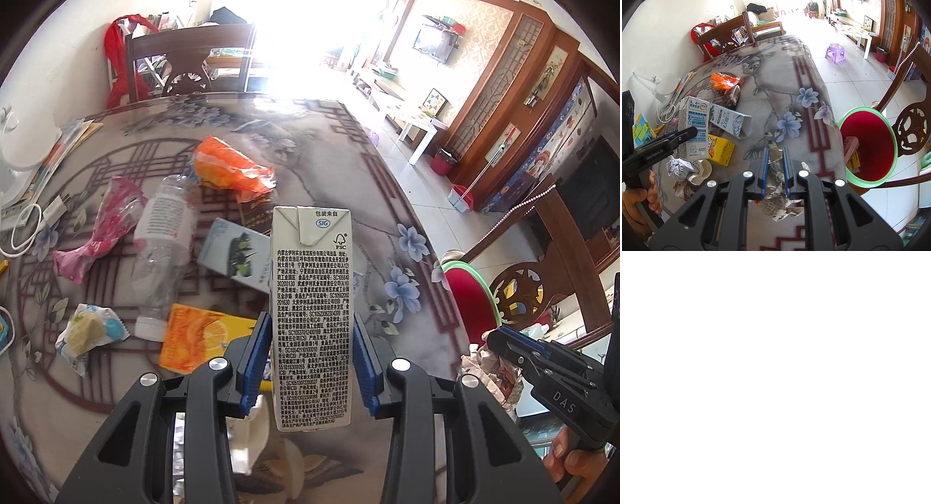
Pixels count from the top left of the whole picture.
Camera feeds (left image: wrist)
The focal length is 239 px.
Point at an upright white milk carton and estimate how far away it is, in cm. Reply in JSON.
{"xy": [311, 295], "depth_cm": 10.4}
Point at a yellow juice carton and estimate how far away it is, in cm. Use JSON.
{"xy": [195, 335], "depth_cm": 16.9}
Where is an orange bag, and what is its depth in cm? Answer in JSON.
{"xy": [228, 169], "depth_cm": 24.2}
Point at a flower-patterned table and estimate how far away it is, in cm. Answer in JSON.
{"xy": [330, 163], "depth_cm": 38.5}
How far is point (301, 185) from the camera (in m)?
0.34
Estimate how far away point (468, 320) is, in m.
0.50
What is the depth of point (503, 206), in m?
2.01
